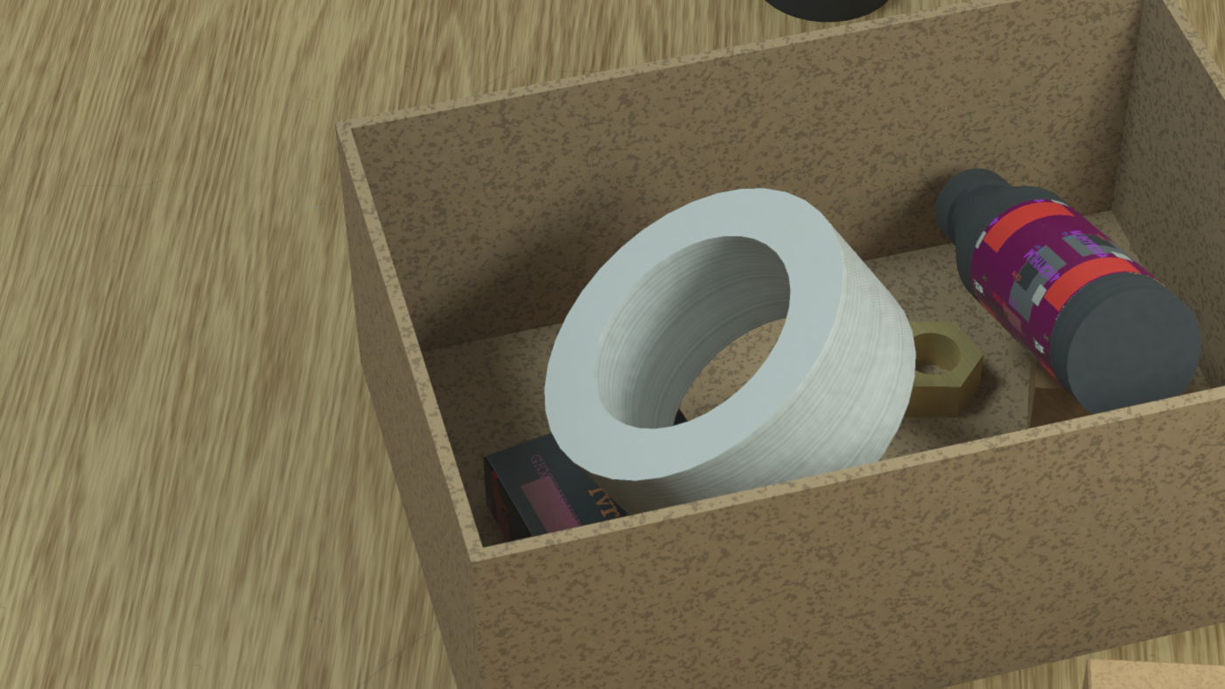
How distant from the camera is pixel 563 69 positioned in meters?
1.206

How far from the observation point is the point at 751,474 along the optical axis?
0.933m

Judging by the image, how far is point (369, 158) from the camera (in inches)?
40.12

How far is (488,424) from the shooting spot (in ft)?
3.512

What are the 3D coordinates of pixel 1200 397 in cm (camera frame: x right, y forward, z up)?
(18.2, 91.9, -1.6)

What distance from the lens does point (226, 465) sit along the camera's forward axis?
3.485 ft

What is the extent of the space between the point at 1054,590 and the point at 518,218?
236mm

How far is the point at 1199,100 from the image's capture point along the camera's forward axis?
40.71 inches

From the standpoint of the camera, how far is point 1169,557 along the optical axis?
38.29 inches

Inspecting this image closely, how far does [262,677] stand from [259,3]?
0.351 m

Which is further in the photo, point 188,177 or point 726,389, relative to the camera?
point 188,177

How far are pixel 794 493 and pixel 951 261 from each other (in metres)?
0.253

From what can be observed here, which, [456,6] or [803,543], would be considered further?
[456,6]

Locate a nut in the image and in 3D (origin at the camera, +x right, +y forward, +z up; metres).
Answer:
(950, 357), at (0.123, 1.080, -0.005)

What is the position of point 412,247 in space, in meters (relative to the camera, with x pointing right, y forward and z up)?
(-0.071, 1.055, 0.035)

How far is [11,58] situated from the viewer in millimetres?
1214

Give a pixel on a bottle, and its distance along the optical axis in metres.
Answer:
[1068, 293], 0.966 metres

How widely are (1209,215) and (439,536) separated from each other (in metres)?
0.303

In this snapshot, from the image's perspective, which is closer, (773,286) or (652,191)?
(773,286)
